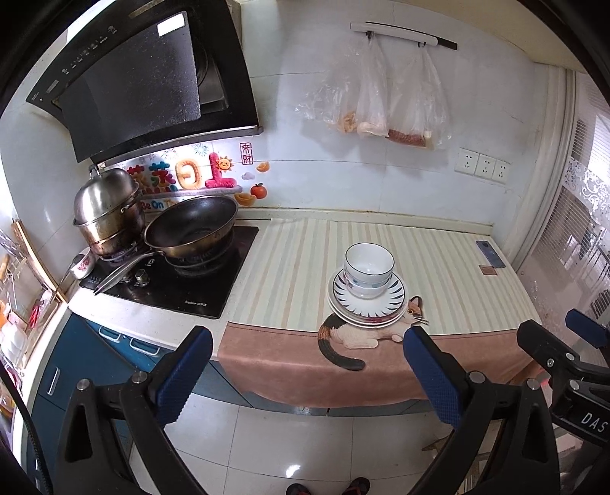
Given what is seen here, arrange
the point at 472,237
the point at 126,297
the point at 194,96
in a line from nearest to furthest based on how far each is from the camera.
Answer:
the point at 194,96
the point at 126,297
the point at 472,237

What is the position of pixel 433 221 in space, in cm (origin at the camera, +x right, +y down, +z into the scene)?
(49.5, -14.3, 79.0)

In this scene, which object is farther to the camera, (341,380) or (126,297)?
(126,297)

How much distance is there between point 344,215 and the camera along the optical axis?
83.0 cm

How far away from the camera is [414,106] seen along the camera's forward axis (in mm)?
487

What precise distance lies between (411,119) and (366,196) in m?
0.33

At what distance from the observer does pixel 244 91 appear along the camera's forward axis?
18.97 inches

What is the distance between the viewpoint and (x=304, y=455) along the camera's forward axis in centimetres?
80.1

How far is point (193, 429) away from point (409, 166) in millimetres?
1517

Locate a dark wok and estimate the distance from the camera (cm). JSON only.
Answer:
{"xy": [191, 229], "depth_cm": 70.1}

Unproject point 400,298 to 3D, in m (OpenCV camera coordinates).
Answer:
(0.234, 0.096, 0.527)

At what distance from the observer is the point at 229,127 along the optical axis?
1.894ft

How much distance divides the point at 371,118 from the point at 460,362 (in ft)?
2.11

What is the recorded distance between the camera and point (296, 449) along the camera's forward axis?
0.82 m

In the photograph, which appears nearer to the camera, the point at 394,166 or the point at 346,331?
the point at 346,331

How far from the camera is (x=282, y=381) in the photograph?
0.48m

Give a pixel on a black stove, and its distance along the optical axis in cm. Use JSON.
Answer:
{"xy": [172, 282], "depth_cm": 62.0}

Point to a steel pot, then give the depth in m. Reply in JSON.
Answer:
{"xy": [107, 206], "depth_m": 0.533}

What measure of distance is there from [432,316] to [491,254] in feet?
1.49

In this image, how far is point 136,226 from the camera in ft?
2.20
